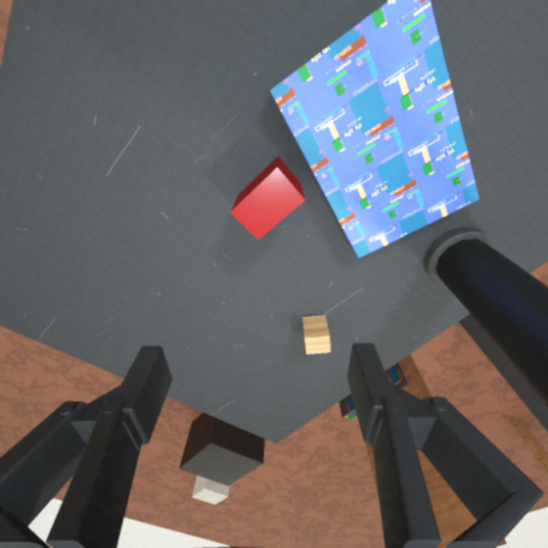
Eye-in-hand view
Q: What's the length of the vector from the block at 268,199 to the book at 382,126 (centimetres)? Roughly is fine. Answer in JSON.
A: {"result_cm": 15}
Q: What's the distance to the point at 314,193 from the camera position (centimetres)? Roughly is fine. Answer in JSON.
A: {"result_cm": 37}
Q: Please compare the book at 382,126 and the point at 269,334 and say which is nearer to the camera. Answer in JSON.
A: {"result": "book at 382,126"}
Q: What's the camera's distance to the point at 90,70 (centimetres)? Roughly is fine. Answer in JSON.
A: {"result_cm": 30}
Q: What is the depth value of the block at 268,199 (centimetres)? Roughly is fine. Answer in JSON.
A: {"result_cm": 30}
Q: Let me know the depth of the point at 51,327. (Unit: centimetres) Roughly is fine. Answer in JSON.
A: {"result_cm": 50}
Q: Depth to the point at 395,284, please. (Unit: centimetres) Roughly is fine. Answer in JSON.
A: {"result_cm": 44}
